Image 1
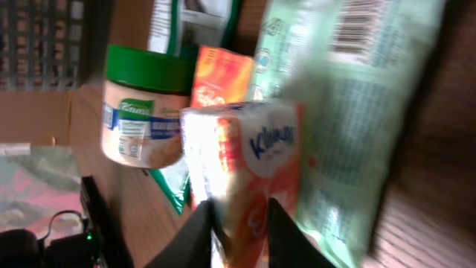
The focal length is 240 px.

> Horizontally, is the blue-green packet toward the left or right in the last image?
right
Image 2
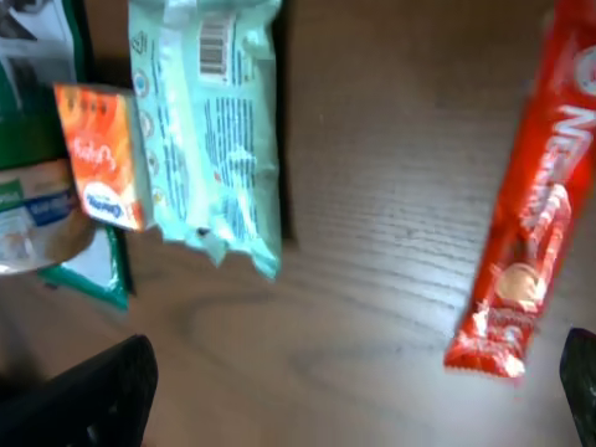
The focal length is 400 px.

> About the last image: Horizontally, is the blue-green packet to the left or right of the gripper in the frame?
left
